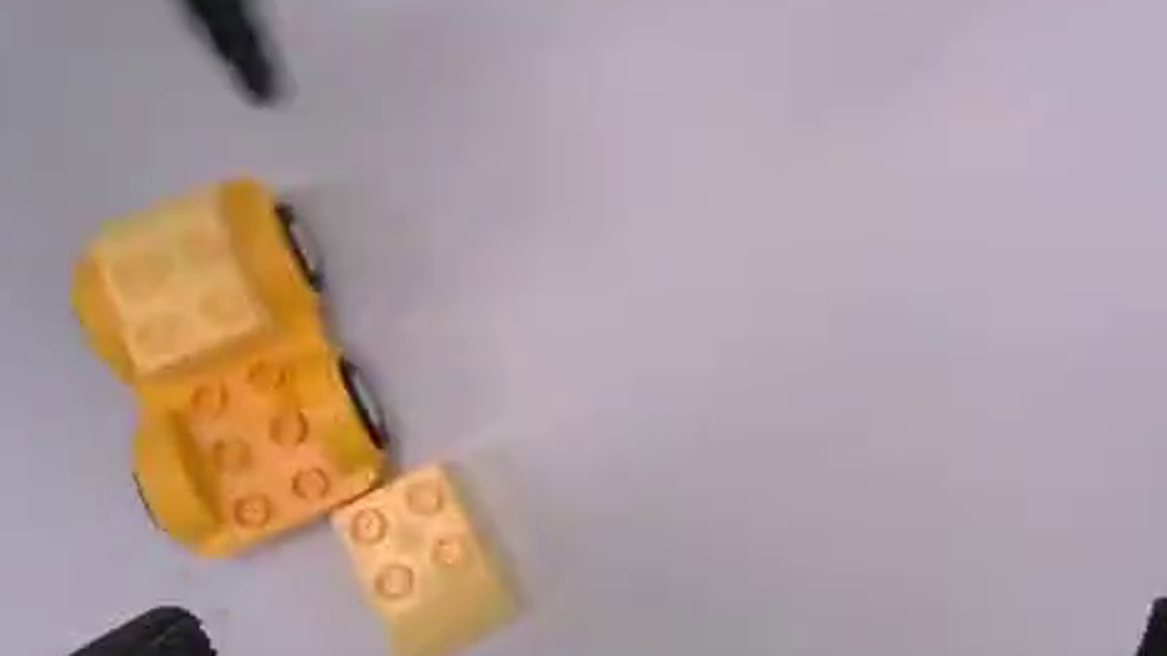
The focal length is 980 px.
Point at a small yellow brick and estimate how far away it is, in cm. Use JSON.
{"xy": [425, 564], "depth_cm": 25.6}
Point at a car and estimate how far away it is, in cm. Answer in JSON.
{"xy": [248, 415], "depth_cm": 25.9}
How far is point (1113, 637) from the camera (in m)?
0.289
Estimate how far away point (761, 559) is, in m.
0.284
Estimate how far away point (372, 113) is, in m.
0.301
